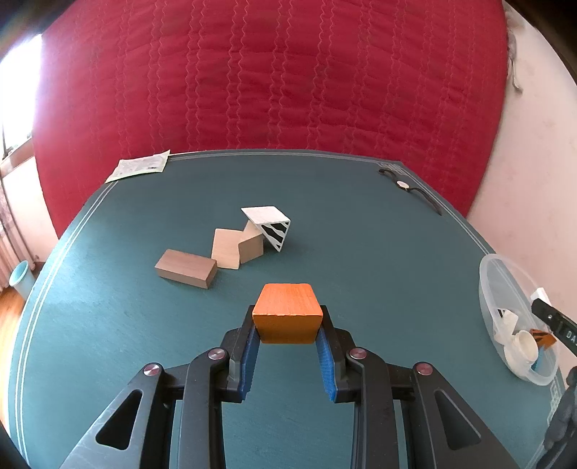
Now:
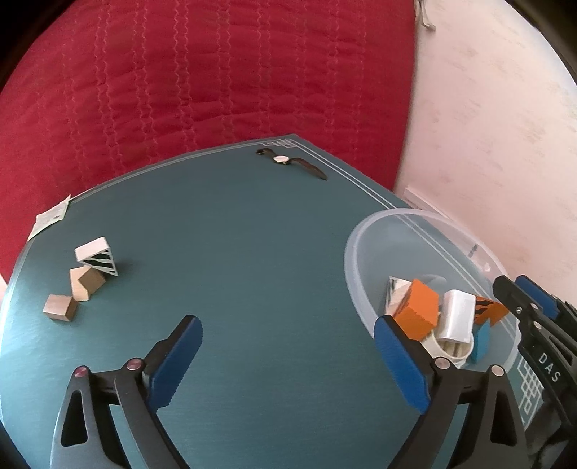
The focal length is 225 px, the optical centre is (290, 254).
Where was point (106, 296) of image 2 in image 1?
[264, 270]
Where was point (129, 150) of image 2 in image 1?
[249, 128]
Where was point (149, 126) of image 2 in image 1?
[276, 111]
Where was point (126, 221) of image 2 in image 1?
[266, 197]
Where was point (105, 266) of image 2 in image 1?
[276, 238]
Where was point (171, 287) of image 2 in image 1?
[349, 277]
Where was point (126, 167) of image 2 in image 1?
[241, 144]
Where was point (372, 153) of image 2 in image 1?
[453, 196]
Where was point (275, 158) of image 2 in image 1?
[398, 182]
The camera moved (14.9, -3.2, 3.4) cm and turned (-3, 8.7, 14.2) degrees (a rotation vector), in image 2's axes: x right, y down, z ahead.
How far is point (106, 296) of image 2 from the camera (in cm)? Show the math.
Same point in image 1: (264, 270)
Lens distortion: too large to triangulate
Depth ≈ 18.4 cm
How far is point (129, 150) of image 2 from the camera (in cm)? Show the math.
Same point in image 1: (249, 128)
Lens distortion: too large to triangulate
Depth ≈ 39.1 cm
